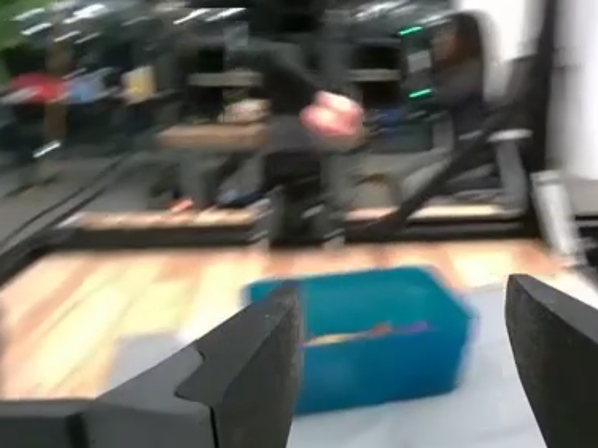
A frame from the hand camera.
Pixel [423, 242] sits 78 cm from the camera.
The camera is separated from pixel [88, 312] by 61 cm.
Looking at pixel [484, 370] and pixel [85, 46], what sits nearer the lens is pixel [484, 370].
The depth offset of pixel [54, 148] relative to pixel [557, 67] is 344 cm.
